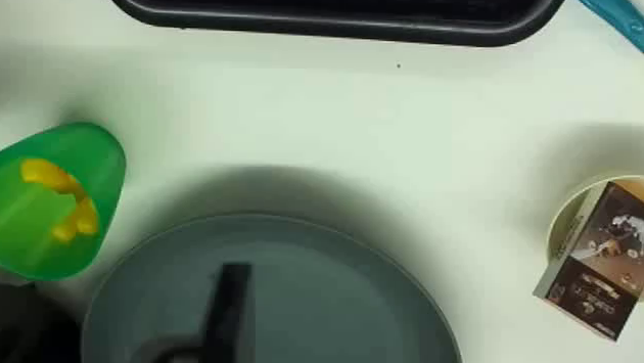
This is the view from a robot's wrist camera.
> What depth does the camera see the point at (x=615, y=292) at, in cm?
40.8 centimeters
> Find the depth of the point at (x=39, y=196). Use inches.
17.6 inches
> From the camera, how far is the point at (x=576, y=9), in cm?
39.7 centimeters
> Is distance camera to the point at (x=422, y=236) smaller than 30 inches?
yes
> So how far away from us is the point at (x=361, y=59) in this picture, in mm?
421 millimeters
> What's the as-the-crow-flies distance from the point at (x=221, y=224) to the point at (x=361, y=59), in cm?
12.8 centimeters
